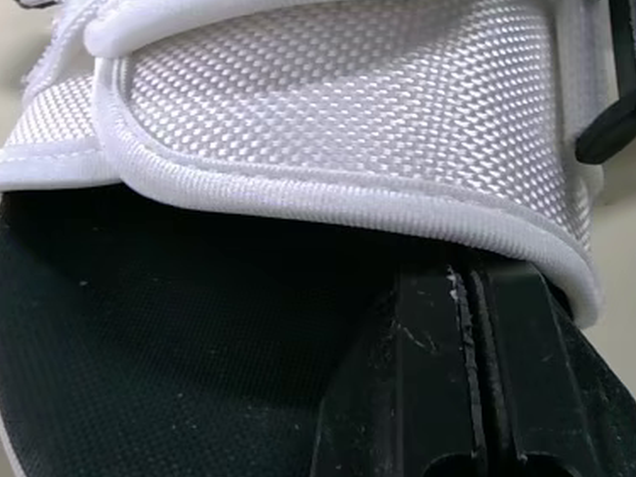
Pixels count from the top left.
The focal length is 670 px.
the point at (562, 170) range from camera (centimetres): 9.2
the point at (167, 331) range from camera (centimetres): 10.3
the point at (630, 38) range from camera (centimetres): 9.5
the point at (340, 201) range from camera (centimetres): 7.9
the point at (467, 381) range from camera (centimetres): 6.2
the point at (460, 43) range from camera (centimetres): 8.8
